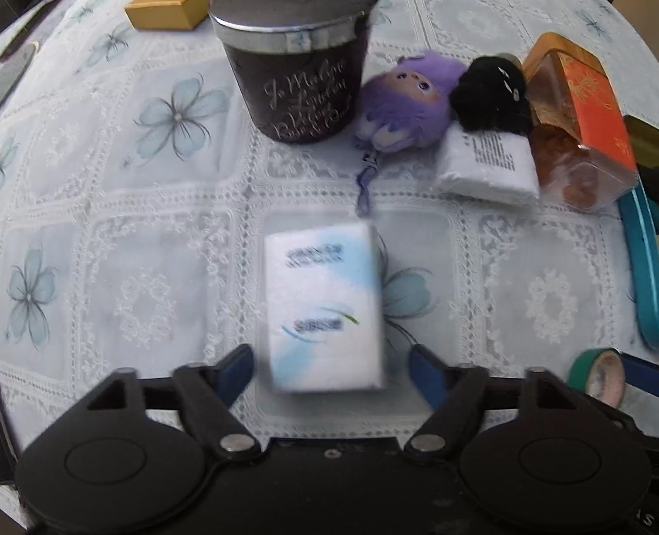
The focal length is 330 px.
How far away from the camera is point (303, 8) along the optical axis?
102 millimetres

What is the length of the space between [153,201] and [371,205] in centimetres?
13.7

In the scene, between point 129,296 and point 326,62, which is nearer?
point 326,62

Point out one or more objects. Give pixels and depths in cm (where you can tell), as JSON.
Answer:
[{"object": "black plush doll", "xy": [492, 93], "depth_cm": 15.0}, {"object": "purple plush doll", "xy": [403, 104], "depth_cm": 15.8}, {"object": "dark candle jar", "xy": [298, 67], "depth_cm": 12.3}, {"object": "gold box", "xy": [166, 11]}]

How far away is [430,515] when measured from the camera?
0.040 m

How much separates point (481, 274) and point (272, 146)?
5.80 inches

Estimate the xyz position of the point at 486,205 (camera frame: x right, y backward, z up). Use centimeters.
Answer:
(9.7, -18.4, 3.9)

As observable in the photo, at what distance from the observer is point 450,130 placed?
169 millimetres

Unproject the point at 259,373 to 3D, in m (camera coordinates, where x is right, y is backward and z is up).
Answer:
(-0.037, -0.164, -0.056)

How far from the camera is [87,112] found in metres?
0.202

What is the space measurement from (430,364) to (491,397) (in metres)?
0.038

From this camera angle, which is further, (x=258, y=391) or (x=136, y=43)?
(x=136, y=43)

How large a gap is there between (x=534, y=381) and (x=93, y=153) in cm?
29.7

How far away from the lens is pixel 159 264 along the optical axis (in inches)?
6.92

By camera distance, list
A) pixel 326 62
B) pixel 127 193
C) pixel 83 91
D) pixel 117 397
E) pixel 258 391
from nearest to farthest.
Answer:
1. pixel 117 397
2. pixel 326 62
3. pixel 258 391
4. pixel 127 193
5. pixel 83 91

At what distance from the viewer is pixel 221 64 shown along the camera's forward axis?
0.207 m

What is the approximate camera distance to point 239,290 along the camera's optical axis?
17.3 centimetres

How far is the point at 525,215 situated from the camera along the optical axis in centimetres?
18.3
